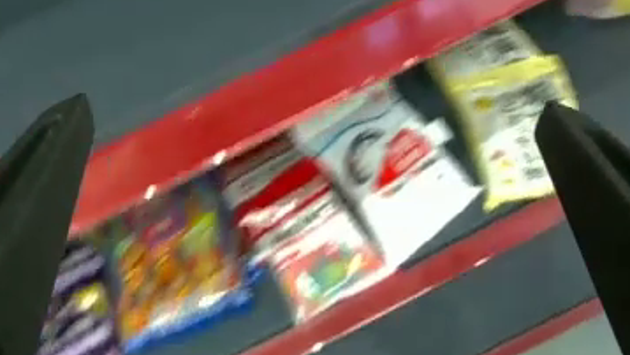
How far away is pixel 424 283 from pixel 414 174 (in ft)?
0.42

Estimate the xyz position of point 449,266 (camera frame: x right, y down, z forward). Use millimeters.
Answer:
(156, 104, 705)

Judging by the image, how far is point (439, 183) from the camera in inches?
27.91

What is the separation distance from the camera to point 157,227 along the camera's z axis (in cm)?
73.8

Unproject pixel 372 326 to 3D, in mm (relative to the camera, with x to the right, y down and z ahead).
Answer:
(98, 261, 1052)

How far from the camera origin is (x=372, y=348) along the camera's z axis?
1.03 metres

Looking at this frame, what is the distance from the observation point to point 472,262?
0.71 metres

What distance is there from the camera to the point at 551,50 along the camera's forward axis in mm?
802

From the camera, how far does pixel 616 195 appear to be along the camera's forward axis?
99mm

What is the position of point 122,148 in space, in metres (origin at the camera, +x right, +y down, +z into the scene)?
(-0.110, -0.016, 0.326)

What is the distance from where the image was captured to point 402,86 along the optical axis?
0.81 meters

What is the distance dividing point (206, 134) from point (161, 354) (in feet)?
1.43

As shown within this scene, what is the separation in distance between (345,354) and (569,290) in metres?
0.39

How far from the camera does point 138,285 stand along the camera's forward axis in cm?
70.8

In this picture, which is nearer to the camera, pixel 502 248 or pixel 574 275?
pixel 502 248

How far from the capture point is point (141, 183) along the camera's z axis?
340 mm

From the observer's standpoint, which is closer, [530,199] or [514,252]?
[530,199]

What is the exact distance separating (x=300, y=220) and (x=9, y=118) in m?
0.40

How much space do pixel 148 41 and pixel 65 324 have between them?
0.50 meters

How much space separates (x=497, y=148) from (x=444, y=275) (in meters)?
0.16
